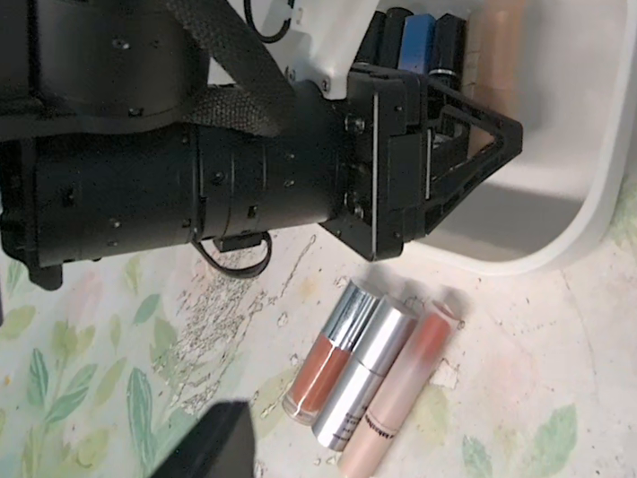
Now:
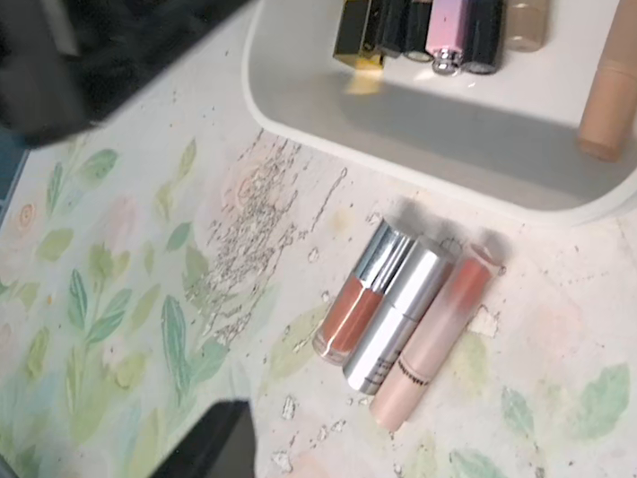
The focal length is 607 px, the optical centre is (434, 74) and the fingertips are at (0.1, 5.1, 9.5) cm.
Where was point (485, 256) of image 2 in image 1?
[446, 312]
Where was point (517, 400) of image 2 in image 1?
[477, 447]
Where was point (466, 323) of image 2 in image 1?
[429, 376]
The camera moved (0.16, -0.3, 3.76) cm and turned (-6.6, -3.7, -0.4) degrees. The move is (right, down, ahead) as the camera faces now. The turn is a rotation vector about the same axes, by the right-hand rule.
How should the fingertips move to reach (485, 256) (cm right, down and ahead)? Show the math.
Match in image 1: (446, 312)
Lens distortion: small, but non-square pixels can throw off triangulation
Estimated depth ≈ 29.9 cm
Right of the camera ≈ 2.5 cm
Down from the camera ≈ 8.4 cm
Offset = (right, down, depth) - fingertips = (2.5, 8.4, 29.9) - (0.1, 5.1, 9.5) = (2.4, 3.3, 20.4) cm
Between the fingers? no
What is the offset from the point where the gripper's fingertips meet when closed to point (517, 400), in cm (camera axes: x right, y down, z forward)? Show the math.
Match in image 1: (477, 447)
Lens distortion: small, but non-square pixels can throw off triangulation
Estimated depth ≈ 28.0 cm
Right of the camera ≈ 3.8 cm
Down from the camera ≈ 14.0 cm
Offset = (right, down, depth) - fingertips = (3.8, 14.0, 28.0) - (0.1, 5.1, 9.5) = (3.7, 8.9, 18.5) cm
Between the fingers? no
